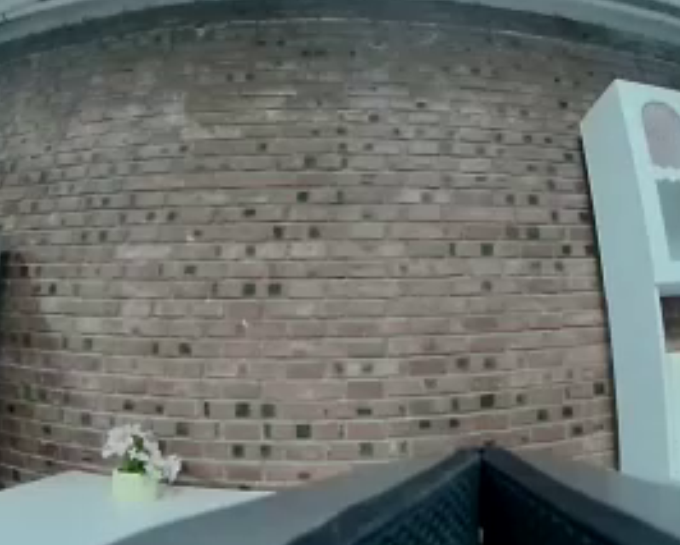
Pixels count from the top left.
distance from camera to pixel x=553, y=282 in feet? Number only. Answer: 3.7
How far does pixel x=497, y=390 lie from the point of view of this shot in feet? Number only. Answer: 3.5
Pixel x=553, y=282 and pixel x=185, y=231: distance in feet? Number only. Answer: 4.0
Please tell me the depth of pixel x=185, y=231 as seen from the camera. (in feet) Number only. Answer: 4.3
